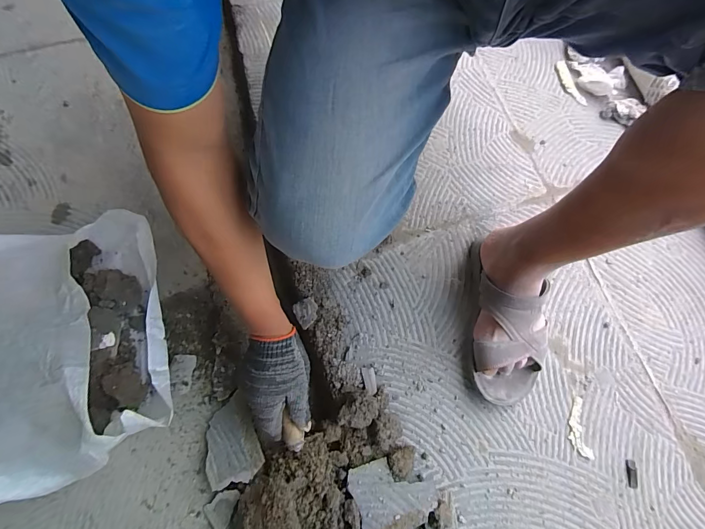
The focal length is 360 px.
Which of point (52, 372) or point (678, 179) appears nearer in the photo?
point (678, 179)

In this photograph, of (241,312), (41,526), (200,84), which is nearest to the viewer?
(200,84)

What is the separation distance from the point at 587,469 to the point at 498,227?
0.37 metres

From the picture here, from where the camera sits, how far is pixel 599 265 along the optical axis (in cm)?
58.9

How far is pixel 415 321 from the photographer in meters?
0.56

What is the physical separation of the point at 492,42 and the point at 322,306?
1.347ft

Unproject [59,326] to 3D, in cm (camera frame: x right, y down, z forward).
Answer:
(-30.1, 6.4, 36.8)

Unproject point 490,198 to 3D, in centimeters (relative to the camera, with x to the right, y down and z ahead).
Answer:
(24.2, -11.5, 62.7)

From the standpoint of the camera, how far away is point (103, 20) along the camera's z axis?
0.21 meters

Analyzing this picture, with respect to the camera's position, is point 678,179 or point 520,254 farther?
point 520,254

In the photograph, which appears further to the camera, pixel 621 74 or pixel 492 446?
pixel 621 74

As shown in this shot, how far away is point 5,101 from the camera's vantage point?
2.140 feet

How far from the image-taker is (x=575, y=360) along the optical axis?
0.54 m

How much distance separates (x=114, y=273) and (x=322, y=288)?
319 mm

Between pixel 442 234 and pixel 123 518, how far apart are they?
610 millimetres

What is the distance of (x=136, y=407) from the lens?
50.9 cm

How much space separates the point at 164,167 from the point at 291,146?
4.73 inches

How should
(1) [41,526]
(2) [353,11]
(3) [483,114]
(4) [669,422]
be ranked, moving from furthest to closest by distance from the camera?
(3) [483,114] > (4) [669,422] > (1) [41,526] > (2) [353,11]

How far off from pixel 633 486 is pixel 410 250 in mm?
448

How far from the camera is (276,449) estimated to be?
47.1 cm

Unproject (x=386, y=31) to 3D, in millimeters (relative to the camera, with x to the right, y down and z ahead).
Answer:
(29, -201, 310)

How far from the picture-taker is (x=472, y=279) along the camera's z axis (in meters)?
0.58

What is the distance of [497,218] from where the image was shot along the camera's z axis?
614 mm
